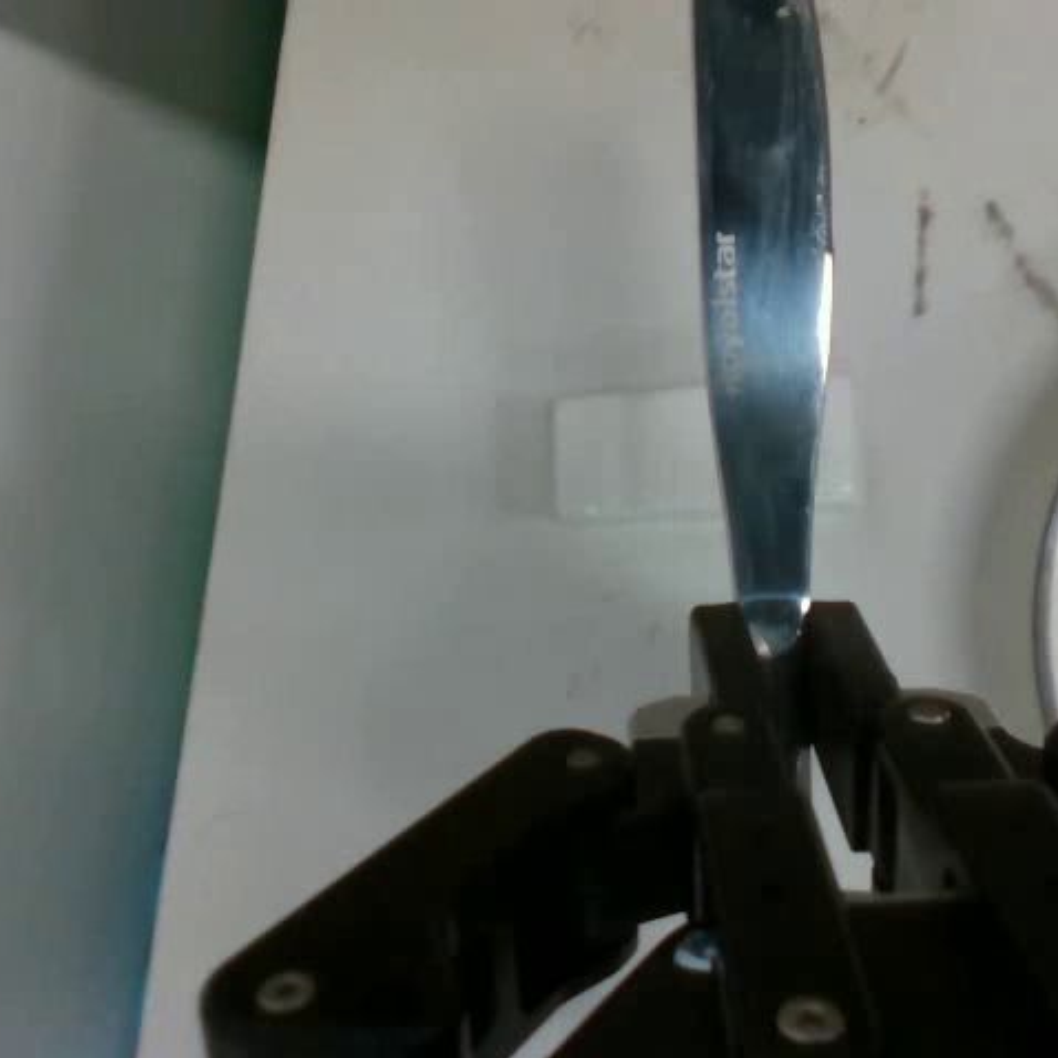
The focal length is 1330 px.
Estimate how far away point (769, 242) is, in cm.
18.0
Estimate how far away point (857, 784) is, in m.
0.159
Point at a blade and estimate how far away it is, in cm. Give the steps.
Pixel: (766, 211)
Edge pixels: (708, 328), (829, 324)
Apparent size = sqrt((829 - 708)^2 + (328 - 324)^2) = 121 px
Actual size: about 1.6 cm
Depth = focal length * actual size / apparent size = 1330 * 1.6 / 121 = 17.6 cm
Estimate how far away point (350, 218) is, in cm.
36.8
